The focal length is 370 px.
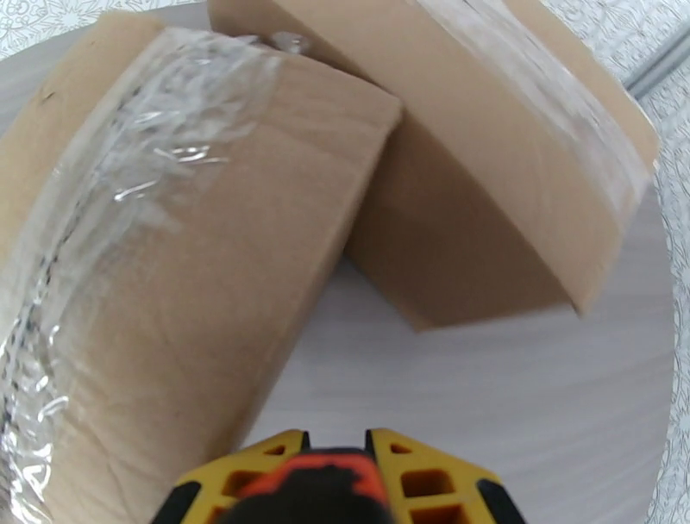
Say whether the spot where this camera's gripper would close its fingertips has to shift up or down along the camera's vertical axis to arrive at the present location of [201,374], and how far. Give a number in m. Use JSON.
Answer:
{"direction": "up", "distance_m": 0.024}

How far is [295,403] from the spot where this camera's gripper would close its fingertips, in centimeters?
14.6

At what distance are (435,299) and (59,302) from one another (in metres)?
0.16

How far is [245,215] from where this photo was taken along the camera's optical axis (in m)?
0.08

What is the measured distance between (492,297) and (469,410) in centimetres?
15.0

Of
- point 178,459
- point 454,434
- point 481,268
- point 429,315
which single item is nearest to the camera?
point 178,459

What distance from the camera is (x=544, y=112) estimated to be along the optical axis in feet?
0.34

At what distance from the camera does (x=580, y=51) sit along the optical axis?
0.12 metres

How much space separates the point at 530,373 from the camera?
249mm

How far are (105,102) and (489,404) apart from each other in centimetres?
28.9

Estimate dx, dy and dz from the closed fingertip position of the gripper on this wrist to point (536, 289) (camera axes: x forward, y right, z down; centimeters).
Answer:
(1.1, 6.0, -4.1)

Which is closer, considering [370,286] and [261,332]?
[261,332]

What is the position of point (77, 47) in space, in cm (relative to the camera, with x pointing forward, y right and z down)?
(9.0, -10.5, -8.6)

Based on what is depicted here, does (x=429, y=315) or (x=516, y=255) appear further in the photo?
(x=429, y=315)

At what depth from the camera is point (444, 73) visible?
0.10m

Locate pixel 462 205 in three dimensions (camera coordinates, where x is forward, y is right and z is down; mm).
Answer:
(106, 37, -18)

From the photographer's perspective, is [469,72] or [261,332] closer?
[261,332]

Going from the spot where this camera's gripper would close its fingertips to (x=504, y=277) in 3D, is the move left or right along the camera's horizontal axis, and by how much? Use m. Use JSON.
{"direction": "right", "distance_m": 0.053}

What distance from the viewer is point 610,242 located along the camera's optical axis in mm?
96

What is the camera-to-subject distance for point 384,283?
0.22m

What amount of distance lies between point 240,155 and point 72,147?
58 mm

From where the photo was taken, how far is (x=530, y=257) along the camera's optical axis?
0.10m

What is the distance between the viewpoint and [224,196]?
8.3cm

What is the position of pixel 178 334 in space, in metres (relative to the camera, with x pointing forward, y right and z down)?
(0.075, -0.037, 0.016)

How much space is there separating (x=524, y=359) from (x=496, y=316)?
6.03 inches

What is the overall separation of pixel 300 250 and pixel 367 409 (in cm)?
18.1

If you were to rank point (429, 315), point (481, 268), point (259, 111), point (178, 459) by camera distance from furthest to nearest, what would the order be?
1. point (429, 315)
2. point (481, 268)
3. point (259, 111)
4. point (178, 459)
